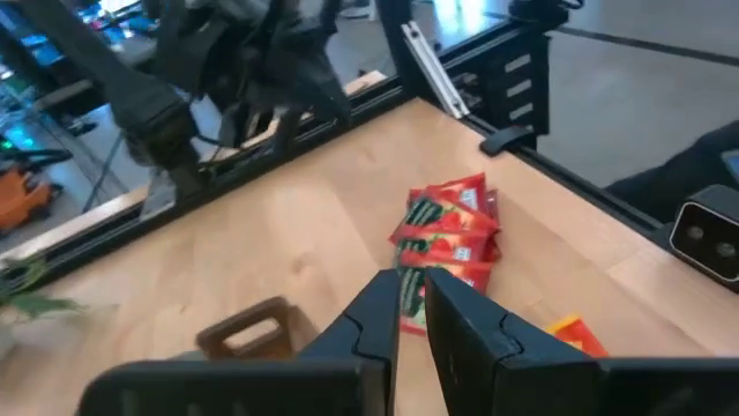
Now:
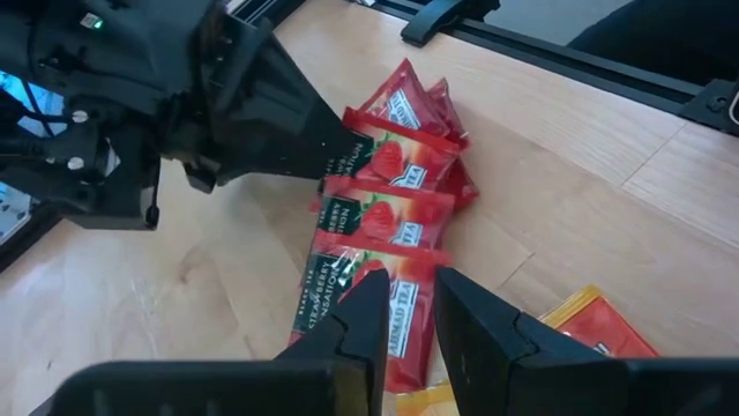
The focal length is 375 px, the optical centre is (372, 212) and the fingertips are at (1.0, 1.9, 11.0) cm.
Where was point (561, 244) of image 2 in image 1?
[563, 296]
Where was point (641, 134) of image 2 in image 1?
[623, 244]
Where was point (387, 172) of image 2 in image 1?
[449, 228]
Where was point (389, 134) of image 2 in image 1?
[455, 207]
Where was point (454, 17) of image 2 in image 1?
[516, 143]
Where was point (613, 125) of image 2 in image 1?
[608, 235]
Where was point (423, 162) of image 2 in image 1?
[474, 228]
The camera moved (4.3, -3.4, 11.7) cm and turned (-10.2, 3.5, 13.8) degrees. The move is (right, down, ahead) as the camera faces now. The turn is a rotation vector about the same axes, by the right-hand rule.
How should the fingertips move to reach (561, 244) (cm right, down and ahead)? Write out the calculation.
Same point in image 1: (563, 296)
Lens distortion: small
Without the rotation = (563, 296) rotated by (10.2, -3.5, -13.8) degrees = (539, 184)
Parallax in y = 184 - 244 = -60 px
Pixels from centre = 184 - 212 = -28 px
Depth = (focal length * move down - pixels from centre * move ahead) / parallax = (375 * (-3.4) - (-28) * 11.7) / (-60) = (-1275 - (-327.6)) / (-60) = -947.4 / (-60) = 15.8 cm
Right of the camera = (x - centre x) * depth / focal length = (561 - 372) * 15.8 / 375 = 8.0 cm
Down from the camera = (y - centre y) * depth / focal length = (244 - 212) * 15.8 / 375 = 1.3 cm
From the fingertips = (right, down, depth) - fingertips = (8.0, 1.3, 15.8) - (1.0, 1.9, 11.0) = (7.0, -0.6, 4.8) cm
Between the fingers? no
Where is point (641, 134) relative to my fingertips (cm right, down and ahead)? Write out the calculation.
Same point in image 1: (623, 244)
Lens distortion: small
Without the rotation = (623, 244) rotated by (10.2, -3.5, -13.8) degrees = (587, 121)
Parallax in x = 587 - 641 = -54 px
Pixels from centre = 587 - 372 = 215 px
Depth = (focal length * move right - pixels from centre * move ahead) / parallax = (375 * 4.3 - 215 * 11.7) / (-54) = (1612.5 - 2515.5) / (-54) = -903 / (-54) = 16.7 cm
Right of the camera ~ 12.2 cm
Down from the camera ~ -3.5 cm
From the fingertips = (right, down, depth) - fingertips = (12.2, -3.5, 16.7) - (1.0, 1.9, 11.0) = (11.2, -5.4, 5.7) cm
Between the fingers? no
